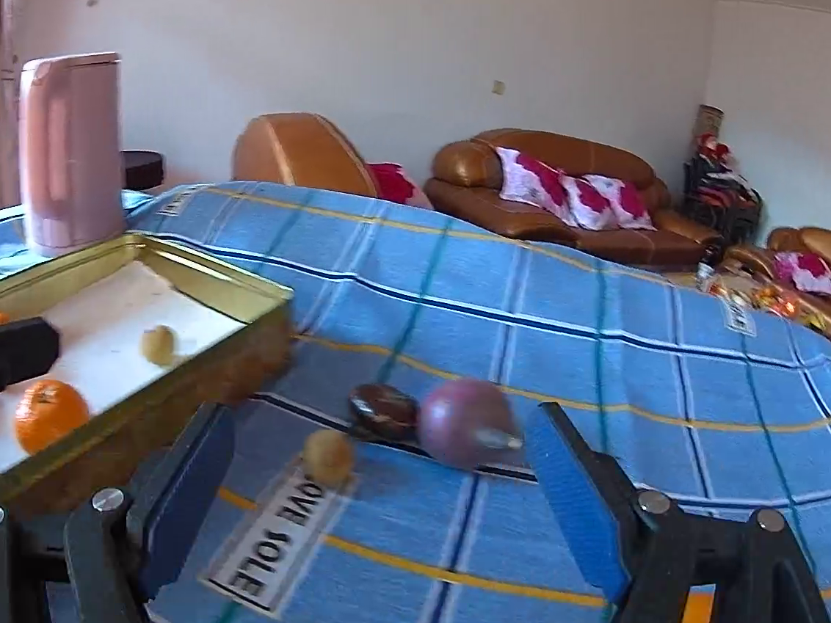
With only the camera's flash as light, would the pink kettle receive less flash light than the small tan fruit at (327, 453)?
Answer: Yes
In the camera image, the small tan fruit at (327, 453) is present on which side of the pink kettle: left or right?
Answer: Right
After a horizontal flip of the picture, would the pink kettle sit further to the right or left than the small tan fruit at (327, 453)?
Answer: Right
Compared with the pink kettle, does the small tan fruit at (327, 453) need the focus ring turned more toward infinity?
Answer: No
